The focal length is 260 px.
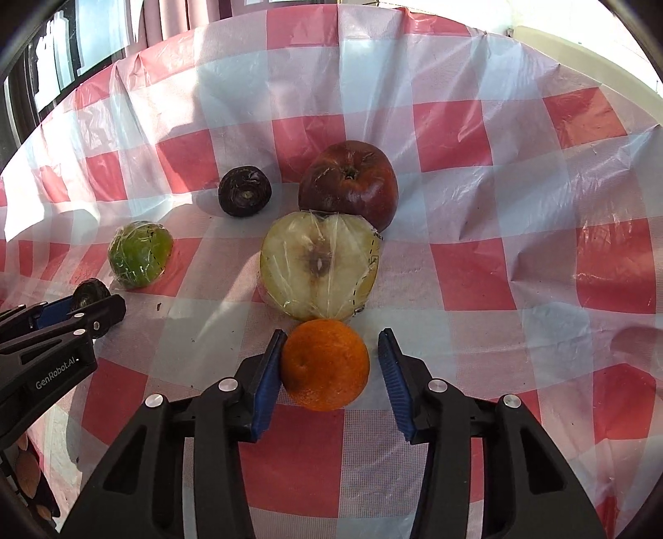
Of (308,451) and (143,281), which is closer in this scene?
(308,451)

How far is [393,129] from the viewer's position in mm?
160

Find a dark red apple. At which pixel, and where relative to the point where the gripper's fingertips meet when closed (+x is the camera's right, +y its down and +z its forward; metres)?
(348, 185), offset (0.008, -0.087, 0.008)

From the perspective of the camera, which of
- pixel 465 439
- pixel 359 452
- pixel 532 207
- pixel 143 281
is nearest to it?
pixel 465 439

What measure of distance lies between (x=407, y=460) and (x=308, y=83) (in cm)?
22.9

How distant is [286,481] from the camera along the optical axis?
0.279 ft

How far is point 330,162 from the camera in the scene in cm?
13.9

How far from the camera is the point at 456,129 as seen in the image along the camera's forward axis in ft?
0.488

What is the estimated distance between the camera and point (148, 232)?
0.497 ft

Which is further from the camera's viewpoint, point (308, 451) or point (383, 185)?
point (383, 185)

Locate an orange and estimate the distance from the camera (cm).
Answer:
(325, 365), 8.7 cm

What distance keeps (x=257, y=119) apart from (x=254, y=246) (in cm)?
9.7

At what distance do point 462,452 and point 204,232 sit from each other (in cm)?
20.8

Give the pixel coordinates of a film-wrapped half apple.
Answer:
(319, 265)

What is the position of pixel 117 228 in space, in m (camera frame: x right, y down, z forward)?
(-0.230, -0.050, 0.197)

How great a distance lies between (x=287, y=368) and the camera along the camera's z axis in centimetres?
9.2

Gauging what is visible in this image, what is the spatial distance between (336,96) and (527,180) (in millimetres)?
142

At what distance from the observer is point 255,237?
0.585 feet

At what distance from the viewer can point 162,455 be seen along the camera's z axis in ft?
0.143

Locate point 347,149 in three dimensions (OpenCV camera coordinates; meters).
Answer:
(0.008, -0.075, 0.140)
